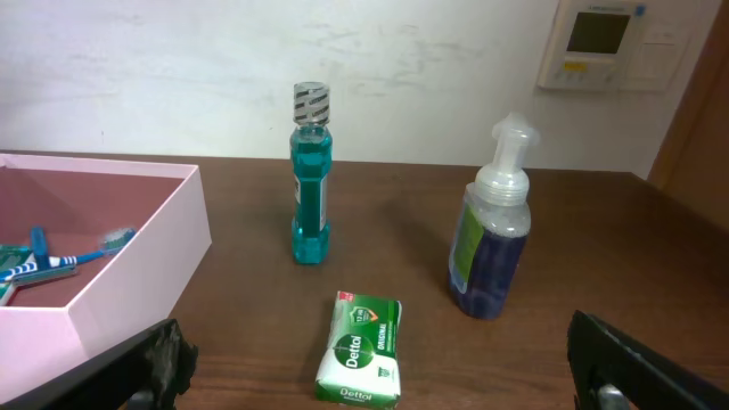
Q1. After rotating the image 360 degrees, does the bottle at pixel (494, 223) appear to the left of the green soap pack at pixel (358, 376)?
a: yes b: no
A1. b: no

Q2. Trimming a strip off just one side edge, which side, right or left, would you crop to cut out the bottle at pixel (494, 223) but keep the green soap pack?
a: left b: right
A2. b: right

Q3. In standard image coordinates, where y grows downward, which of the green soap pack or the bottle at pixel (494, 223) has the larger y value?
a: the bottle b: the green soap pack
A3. b: the green soap pack

